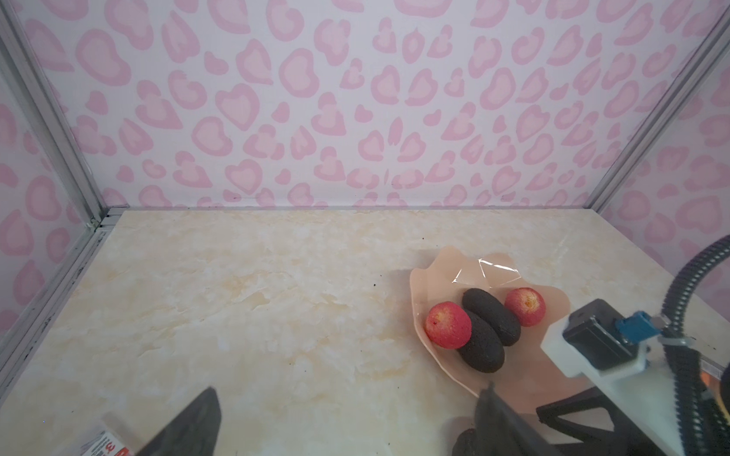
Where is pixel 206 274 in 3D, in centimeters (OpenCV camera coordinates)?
(-26.0, 7.2, 46.1)

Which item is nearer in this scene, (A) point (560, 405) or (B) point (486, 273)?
(A) point (560, 405)

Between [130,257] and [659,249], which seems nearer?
[130,257]

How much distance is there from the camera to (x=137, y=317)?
0.388m

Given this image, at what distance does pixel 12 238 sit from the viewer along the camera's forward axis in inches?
15.57

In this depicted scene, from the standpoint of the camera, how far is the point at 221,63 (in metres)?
0.474

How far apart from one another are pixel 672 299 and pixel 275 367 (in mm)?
378

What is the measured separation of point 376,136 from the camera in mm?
607

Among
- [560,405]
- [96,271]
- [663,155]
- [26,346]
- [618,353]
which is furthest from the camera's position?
[663,155]

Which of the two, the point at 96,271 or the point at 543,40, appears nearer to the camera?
the point at 96,271

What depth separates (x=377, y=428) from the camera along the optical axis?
339 millimetres

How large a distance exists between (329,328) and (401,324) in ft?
0.368

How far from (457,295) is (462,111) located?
1.156 ft

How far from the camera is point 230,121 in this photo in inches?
20.75

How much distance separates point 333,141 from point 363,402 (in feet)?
1.444

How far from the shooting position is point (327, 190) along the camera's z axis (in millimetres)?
655

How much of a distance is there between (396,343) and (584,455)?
0.788ft

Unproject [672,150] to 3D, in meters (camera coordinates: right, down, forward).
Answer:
(0.681, -0.160, 0.703)

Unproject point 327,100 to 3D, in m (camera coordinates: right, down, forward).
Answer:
(-0.071, -0.220, 0.545)

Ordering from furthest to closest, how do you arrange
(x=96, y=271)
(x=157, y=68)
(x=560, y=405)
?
1. (x=157, y=68)
2. (x=96, y=271)
3. (x=560, y=405)

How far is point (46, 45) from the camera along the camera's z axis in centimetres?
41.0

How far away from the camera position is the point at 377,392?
369mm

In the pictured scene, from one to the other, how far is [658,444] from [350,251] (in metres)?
0.431
